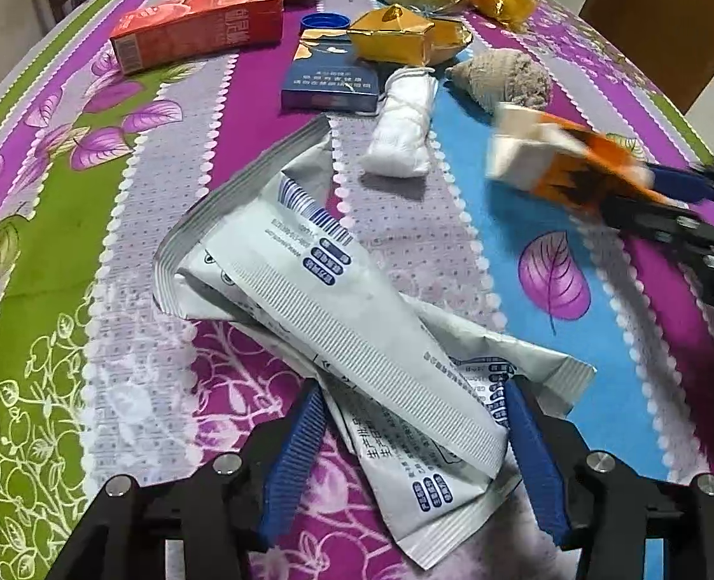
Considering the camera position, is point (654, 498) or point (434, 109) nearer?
point (654, 498)

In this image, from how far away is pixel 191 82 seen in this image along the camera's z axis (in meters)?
0.22

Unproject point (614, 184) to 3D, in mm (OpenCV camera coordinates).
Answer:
(112, -48, 140)

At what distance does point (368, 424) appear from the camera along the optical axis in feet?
0.36

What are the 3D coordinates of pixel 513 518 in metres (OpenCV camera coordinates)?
(0.051, 0.080, 0.110)

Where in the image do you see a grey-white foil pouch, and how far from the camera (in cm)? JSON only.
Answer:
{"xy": [343, 313], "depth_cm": 10.2}

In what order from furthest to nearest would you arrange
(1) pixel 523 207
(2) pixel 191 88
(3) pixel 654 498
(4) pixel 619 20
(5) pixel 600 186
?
(4) pixel 619 20, (2) pixel 191 88, (1) pixel 523 207, (5) pixel 600 186, (3) pixel 654 498

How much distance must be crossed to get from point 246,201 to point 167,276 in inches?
1.28

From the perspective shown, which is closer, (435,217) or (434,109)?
(435,217)

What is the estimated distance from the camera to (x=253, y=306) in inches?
4.12

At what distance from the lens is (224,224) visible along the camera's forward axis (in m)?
0.11

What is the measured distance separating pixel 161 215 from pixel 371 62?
0.16 metres

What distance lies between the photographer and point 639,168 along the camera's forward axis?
157 mm

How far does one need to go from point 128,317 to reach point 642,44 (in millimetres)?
2344

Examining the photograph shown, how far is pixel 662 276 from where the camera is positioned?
0.17 metres

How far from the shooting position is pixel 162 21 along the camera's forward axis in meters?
0.20

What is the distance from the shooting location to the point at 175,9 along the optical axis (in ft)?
0.70

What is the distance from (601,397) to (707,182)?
0.13 metres
